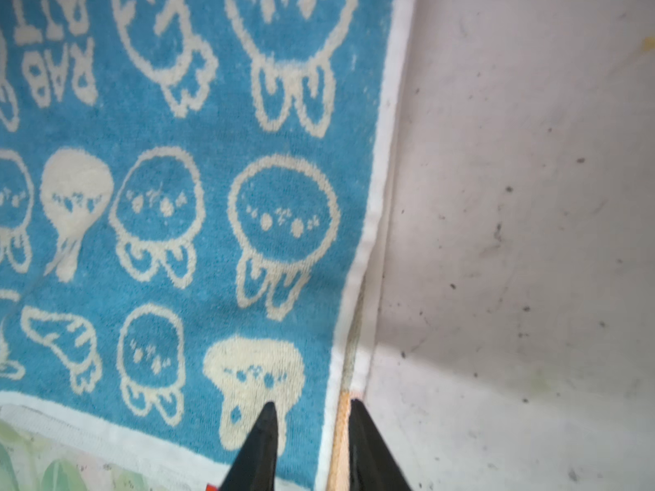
Along the approach vector, what's the offset from the TCP to the towel @ (170, 135)? (in m) A rough figure will do. Just the number.
0.07
Which side would I find the towel @ (170, 135) on relative to my fingers, left or right?
left
